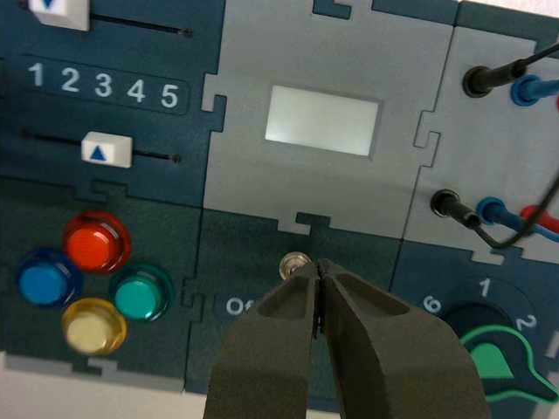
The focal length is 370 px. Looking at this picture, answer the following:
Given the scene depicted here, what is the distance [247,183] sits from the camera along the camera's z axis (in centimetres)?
18.4

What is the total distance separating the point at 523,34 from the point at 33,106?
0.229m

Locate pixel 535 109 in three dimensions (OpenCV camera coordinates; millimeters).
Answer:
(120, -47, 167)

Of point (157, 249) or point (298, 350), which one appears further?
point (157, 249)

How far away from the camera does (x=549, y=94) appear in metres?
0.149

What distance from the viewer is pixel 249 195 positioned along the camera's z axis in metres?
0.185

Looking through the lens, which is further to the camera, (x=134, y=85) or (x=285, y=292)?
(x=134, y=85)

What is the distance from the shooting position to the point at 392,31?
16.3 cm

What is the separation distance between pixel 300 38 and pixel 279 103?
30mm

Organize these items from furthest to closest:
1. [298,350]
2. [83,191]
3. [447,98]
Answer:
[83,191], [447,98], [298,350]

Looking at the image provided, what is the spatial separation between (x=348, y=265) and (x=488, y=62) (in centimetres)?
11.6

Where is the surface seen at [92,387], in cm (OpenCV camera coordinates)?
(-11.2, 10.6, 22.5)

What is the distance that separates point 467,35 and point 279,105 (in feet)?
0.296

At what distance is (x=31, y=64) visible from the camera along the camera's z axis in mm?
175

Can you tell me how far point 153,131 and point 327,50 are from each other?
9.0 cm

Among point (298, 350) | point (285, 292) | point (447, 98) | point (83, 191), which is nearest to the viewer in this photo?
point (298, 350)

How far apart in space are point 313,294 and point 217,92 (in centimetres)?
11.2

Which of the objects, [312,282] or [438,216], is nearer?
[312,282]

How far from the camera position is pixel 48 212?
19.3 cm

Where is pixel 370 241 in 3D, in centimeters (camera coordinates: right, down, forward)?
(4.7, 1.6, 18.8)

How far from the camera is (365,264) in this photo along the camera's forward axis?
0.627 feet

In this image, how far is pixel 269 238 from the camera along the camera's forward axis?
0.190 m

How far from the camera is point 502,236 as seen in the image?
18.3 centimetres
